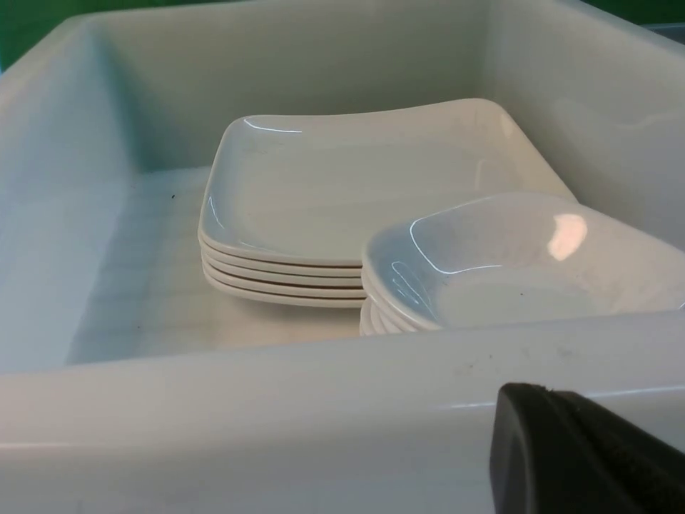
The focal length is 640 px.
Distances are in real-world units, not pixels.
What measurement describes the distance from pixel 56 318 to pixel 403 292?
0.215 meters

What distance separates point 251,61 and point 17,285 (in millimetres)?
323

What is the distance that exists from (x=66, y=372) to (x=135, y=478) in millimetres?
34

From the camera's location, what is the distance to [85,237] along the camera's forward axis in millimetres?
440

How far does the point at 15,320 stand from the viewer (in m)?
0.323

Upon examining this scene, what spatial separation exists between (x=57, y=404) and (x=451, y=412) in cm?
8.9

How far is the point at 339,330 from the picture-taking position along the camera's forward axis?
38.4 cm

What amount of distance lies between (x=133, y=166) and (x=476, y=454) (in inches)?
20.01

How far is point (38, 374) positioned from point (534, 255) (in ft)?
0.797

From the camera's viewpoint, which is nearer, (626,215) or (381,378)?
(381,378)

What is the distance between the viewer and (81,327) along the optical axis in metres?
0.395

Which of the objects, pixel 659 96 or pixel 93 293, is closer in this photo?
pixel 659 96

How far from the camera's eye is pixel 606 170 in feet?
1.358

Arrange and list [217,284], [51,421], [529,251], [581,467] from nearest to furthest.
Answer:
[581,467] < [51,421] < [529,251] < [217,284]

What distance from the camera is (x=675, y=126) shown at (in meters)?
0.348

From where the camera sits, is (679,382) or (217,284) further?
(217,284)

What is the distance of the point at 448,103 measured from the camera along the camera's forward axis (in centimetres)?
55.8

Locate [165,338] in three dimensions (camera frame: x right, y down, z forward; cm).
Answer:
(-10.7, 4.9, 38.2)

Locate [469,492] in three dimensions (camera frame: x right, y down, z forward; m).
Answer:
(0.030, 0.055, 0.152)

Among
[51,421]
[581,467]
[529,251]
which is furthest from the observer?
[529,251]

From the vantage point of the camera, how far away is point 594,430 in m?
0.100

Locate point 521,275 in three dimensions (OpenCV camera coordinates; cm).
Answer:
(8.6, 0.9, 31.9)

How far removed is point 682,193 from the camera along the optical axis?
0.344m
